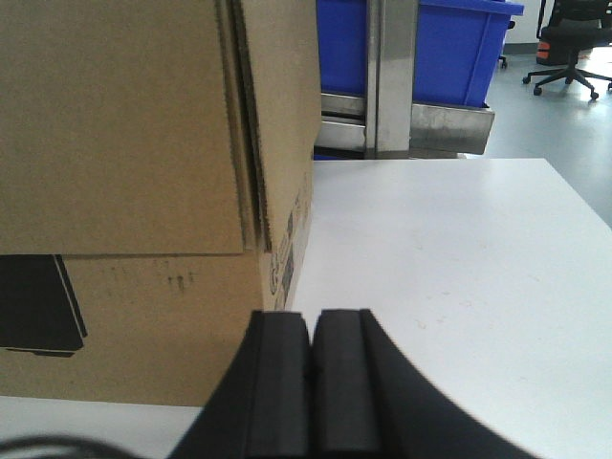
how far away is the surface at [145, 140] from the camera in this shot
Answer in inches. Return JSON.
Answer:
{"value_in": 8.7}
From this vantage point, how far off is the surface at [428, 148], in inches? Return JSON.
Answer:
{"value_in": 29.9}
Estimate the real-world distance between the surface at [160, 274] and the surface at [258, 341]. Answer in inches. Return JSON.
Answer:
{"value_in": 7.2}
